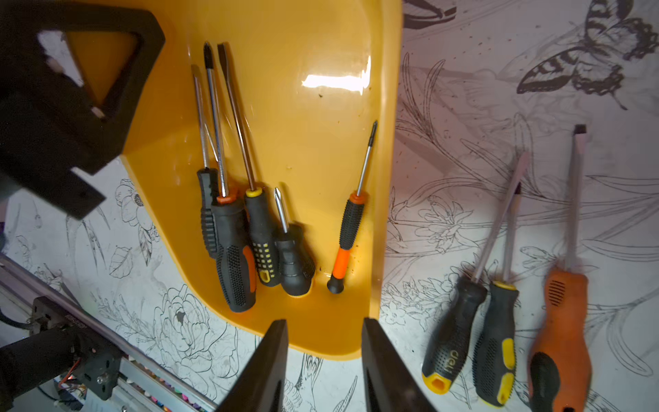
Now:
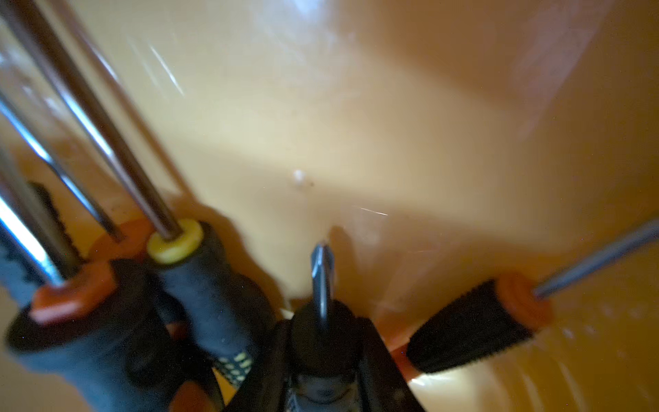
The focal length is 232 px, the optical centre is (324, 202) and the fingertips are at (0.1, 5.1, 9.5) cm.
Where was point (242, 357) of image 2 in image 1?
[266, 246]
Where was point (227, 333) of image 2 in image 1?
[263, 231]
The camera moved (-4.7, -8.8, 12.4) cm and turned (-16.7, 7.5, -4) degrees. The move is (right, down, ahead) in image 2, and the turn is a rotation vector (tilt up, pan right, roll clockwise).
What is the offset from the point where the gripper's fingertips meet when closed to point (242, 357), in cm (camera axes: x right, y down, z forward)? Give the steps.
Match in image 1: (266, 246)
Lens distortion: small
Corrected for the turn = (266, 246) rotated by (16.7, -7.5, 4) degrees = (232, 173)
Disparity in y = 173 - 357 = -184 px
Pixels from centre = 173 - 202 = -29 px
Depth = (focal length * move down - pixels from centre * move ahead) / disparity = (232 * (-8.8) - (-29) * 12.4) / (-184) = (-2041.6 - (-359.6)) / (-184) = -1682 / (-184) = 9.1 cm
Right of the camera: about -3.2 cm
Down from the camera: about 5.7 cm
From the fingertips = (right, down, depth) - fingertips = (-3.2, 5.7, 9.1) - (0.1, 5.1, 9.5) = (-3.3, 0.6, -0.4) cm
Is that point where the fingertips would close? maybe
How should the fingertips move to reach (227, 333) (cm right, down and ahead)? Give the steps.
Match in image 1: (263, 231)
Lens distortion: small
Corrected for the turn = (263, 231) rotated by (16.7, -7.5, 4) degrees = (229, 157)
Disparity in y = 157 - 333 = -176 px
Pixels from centre = 157 - 202 = -45 px
Depth = (focal length * move down - pixels from centre * move ahead) / disparity = (232 * (-8.8) - (-45) * 12.4) / (-176) = (-2041.6 - (-558)) / (-176) = -1483.6 / (-176) = 8.4 cm
Right of the camera: about -3.5 cm
Down from the camera: about 4.4 cm
From the fingertips = (right, down, depth) - fingertips = (-3.5, 4.4, 8.4) - (0.1, 5.1, 9.5) = (-3.6, -0.7, -1.1) cm
Is that point where the fingertips would close? maybe
